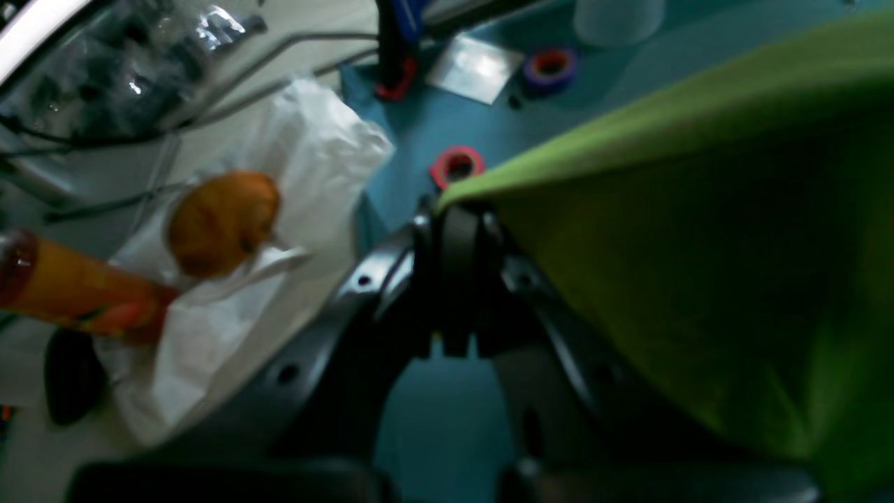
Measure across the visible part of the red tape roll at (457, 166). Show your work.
Physical size ≈ 4.8 cm
Edges: (431, 175), (478, 154)
Size in the image = sqrt((478 - 431)^2 + (175 - 154)^2) = 51 px
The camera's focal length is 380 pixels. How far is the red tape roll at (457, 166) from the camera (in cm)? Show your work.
Distance from the camera = focal length * physical size / size in the image = 380 * 4.8 / 51 = 35.8 cm
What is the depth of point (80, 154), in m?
0.539
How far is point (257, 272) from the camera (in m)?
0.338
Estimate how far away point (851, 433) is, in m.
0.198
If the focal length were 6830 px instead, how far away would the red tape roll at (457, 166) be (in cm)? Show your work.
Distance from the camera = focal length * physical size / size in the image = 6830 * 4.8 / 51 = 642.8 cm
